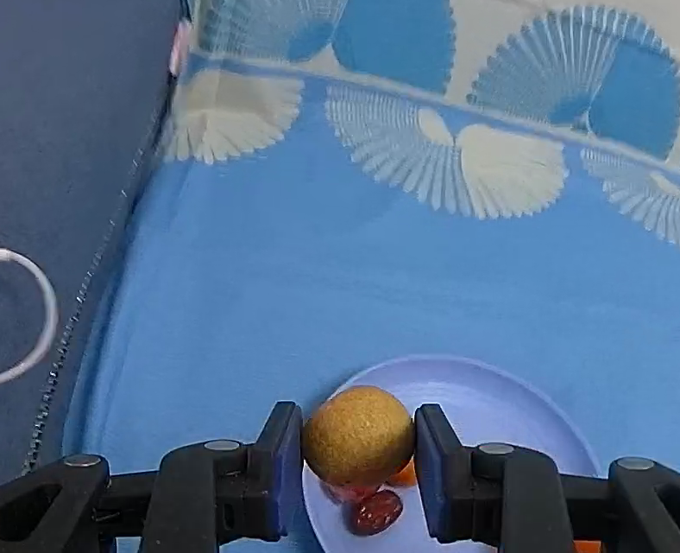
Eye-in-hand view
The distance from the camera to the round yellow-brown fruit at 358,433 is 135 mm.
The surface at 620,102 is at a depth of 684 mm.
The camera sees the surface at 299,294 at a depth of 494 mm.
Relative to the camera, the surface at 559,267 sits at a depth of 577 mm.
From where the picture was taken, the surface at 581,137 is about 710 mm away.
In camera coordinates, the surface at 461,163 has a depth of 653 mm.
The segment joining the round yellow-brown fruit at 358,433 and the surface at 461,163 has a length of 554 mm.
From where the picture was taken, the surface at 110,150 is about 438 mm away.
